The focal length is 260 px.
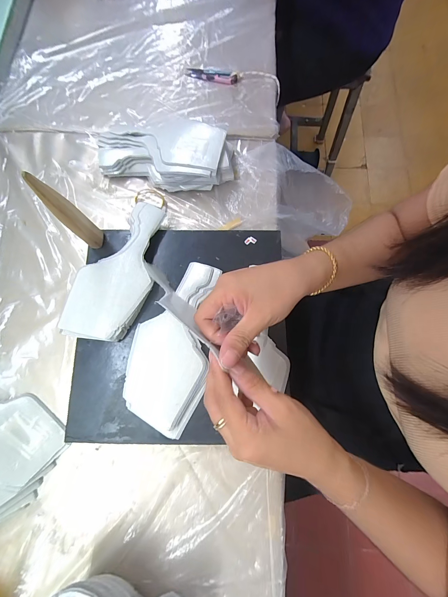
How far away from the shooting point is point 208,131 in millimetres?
419

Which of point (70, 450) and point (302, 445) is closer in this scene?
point (302, 445)

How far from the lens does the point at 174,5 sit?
0.547m

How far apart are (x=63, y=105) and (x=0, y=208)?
0.226m

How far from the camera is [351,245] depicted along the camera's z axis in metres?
0.285

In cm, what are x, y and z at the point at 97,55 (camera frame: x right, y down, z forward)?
(-24.9, -48.2, 50.9)

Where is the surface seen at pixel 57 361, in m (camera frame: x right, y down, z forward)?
(-0.248, 0.093, 0.382)

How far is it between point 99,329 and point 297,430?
27.6 centimetres

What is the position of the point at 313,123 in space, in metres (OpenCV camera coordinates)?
(0.421, -0.824, 1.211)

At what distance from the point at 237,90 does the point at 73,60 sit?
334 mm

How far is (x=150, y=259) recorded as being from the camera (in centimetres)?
40.1

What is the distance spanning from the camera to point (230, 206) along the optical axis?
1.424ft

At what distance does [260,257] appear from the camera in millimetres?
395

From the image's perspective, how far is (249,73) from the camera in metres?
0.491

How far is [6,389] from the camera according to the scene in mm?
370

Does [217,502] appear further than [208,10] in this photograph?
No

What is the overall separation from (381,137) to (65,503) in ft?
5.806

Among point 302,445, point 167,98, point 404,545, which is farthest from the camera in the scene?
point 167,98

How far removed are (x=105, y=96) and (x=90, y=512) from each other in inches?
26.96

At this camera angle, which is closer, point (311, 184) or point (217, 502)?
point (217, 502)

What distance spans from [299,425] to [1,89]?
0.744 meters

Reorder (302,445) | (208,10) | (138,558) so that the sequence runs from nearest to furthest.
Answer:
(302,445), (138,558), (208,10)

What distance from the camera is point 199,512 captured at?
33.2cm
